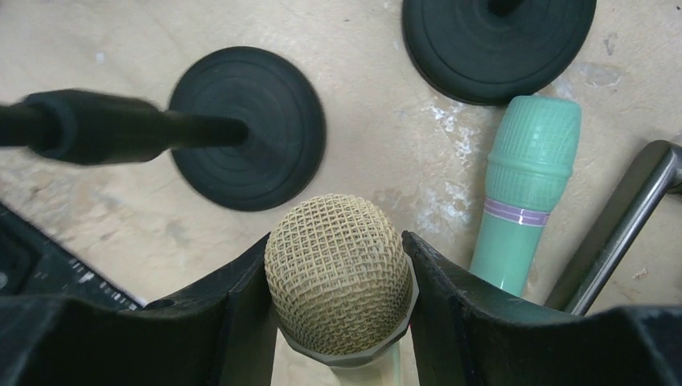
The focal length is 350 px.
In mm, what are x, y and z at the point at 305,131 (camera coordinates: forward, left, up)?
(225, 27, 43)

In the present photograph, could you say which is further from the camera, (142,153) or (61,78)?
(61,78)

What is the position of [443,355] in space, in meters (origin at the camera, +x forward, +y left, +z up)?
(0.082, -0.023, -0.037)

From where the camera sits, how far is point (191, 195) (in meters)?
0.255

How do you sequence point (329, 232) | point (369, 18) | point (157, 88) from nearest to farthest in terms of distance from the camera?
point (329, 232), point (369, 18), point (157, 88)

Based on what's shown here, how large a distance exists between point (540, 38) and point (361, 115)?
0.113 m

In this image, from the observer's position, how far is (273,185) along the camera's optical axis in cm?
23.4

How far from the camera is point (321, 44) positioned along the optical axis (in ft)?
0.743

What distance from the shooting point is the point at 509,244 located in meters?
0.202

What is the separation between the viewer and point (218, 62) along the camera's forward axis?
226 mm

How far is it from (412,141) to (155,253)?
0.689 feet

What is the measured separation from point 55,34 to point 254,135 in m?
0.165

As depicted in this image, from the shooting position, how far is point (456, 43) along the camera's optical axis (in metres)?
0.205

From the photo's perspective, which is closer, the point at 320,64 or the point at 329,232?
the point at 329,232

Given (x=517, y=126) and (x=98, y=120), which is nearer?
(x=98, y=120)

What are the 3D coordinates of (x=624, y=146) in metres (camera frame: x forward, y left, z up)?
(0.218, -0.175, 0.032)

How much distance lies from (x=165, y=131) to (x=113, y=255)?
0.621 feet

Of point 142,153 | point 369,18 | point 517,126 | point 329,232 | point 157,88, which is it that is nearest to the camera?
point 329,232

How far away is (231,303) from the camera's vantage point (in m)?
0.077

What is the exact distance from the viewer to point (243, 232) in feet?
0.839

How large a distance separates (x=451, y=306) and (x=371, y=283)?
26mm

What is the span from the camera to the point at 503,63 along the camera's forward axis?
20.3cm

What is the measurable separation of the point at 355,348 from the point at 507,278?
0.472 ft
